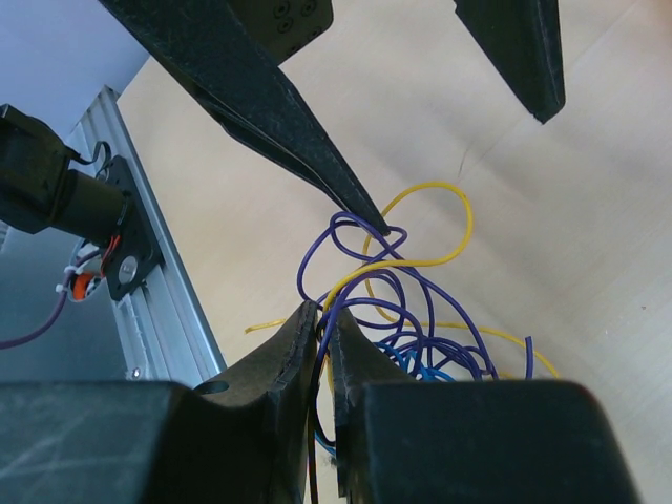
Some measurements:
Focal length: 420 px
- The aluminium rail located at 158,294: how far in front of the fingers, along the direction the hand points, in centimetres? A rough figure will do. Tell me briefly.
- About 13 centimetres, forward only.
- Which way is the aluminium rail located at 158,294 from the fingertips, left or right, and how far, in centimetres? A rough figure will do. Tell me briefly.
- My estimate is 15 centimetres left.
